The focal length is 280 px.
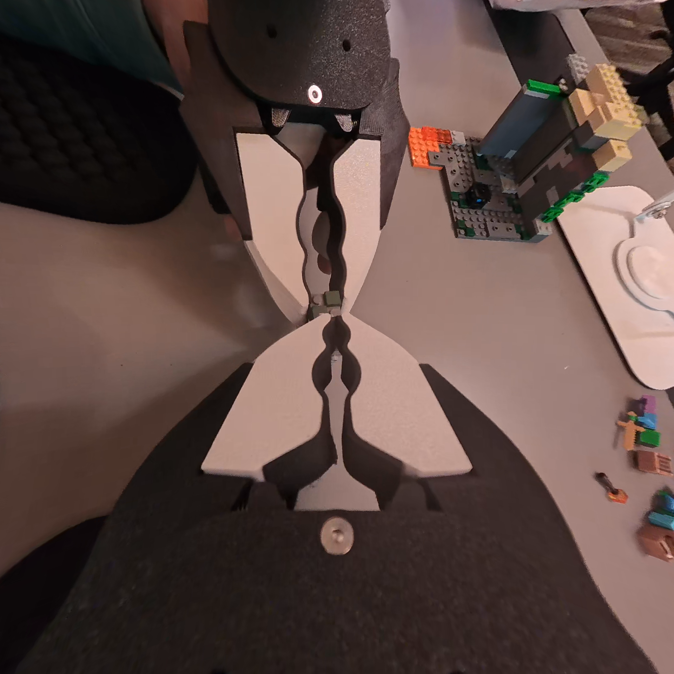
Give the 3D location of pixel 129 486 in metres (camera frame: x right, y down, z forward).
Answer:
(-0.044, 0.032, 0.061)

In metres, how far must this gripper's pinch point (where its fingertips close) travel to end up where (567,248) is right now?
0.302

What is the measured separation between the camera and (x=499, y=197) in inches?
11.39

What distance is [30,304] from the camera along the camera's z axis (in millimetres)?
180

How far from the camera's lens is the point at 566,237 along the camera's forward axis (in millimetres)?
304

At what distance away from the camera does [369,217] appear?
0.146 meters

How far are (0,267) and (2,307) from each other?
2.8cm

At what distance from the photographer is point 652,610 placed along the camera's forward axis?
0.693ft

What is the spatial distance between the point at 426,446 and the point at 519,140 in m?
0.350

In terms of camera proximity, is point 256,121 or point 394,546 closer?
point 394,546

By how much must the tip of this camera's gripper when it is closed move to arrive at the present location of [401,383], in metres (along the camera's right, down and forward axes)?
(0.020, 0.023, -0.056)

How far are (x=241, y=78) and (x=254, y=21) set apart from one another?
0.060 feet

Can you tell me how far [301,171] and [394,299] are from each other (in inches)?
5.35

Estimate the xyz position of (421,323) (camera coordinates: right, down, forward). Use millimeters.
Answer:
(70, -11, 237)

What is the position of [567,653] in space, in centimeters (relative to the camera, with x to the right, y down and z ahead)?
(3.1, 4.2, 3.8)

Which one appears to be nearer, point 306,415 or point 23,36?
point 306,415

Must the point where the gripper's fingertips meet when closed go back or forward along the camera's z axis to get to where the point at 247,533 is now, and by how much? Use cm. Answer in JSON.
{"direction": "back", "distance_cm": 9.4}

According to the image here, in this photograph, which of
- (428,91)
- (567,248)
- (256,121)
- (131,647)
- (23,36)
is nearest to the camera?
(131,647)

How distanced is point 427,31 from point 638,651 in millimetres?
534

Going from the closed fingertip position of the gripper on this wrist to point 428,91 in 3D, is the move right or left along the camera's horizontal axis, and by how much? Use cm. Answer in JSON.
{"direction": "right", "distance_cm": 10.4}

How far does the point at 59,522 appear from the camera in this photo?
0.505 ft

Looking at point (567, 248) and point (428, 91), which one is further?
point (428, 91)

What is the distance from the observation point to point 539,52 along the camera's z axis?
395 millimetres

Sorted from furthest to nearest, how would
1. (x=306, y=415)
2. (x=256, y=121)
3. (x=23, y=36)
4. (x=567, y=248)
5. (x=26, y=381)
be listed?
(x=567, y=248), (x=23, y=36), (x=26, y=381), (x=256, y=121), (x=306, y=415)

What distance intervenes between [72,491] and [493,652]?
213 mm

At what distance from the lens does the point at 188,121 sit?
4.15 inches

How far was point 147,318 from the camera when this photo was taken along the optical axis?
0.632ft
